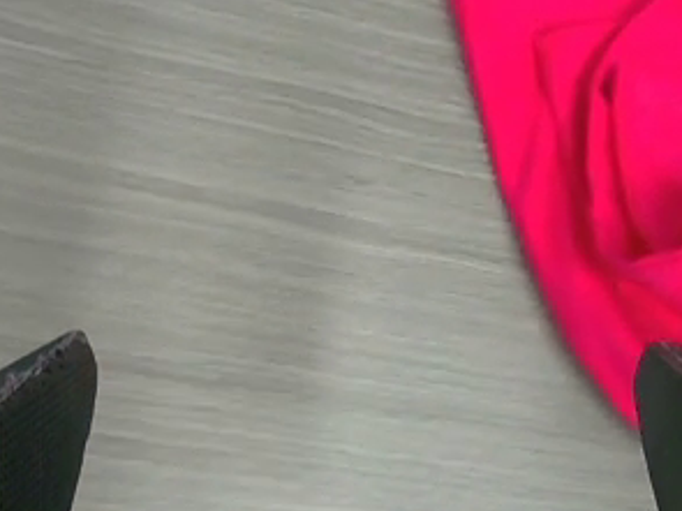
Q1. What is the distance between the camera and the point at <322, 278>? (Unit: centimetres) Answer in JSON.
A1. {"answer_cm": 34.4}

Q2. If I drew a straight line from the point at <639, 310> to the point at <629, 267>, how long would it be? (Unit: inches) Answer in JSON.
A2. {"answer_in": 0.9}

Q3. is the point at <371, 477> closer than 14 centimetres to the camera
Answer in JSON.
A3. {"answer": false}

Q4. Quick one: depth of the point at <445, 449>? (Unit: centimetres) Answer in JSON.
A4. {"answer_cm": 34.8}

